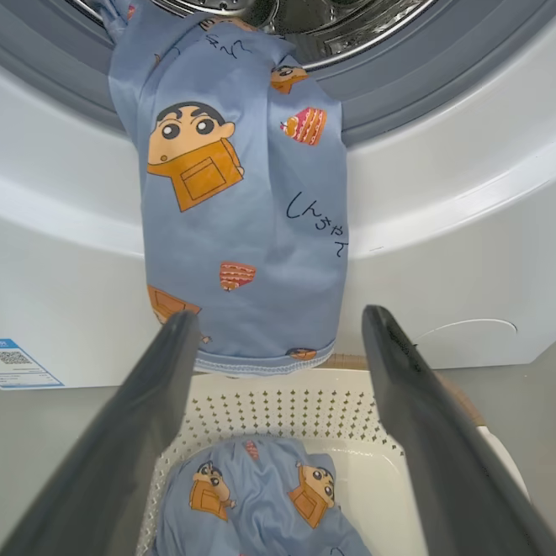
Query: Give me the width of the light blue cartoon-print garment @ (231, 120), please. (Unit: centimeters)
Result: 10.5
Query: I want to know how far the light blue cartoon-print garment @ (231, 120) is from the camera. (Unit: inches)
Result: 7.8
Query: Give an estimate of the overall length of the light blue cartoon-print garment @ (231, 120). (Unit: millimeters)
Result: 228
